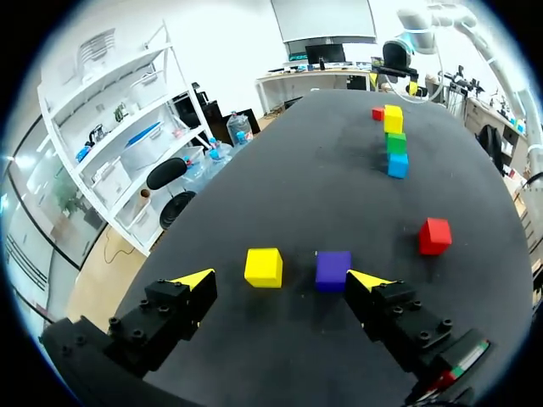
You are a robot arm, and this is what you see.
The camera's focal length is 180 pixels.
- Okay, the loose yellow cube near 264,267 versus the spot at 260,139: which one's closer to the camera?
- The loose yellow cube near 264,267
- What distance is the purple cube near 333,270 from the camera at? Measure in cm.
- ~14.3 centimeters
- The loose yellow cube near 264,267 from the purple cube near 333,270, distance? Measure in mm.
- ~63 millimeters
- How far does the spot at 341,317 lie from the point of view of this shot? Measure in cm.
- ~13.5 centimeters
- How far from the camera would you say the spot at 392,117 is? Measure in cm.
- ~20.6 centimeters
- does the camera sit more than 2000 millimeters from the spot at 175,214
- No
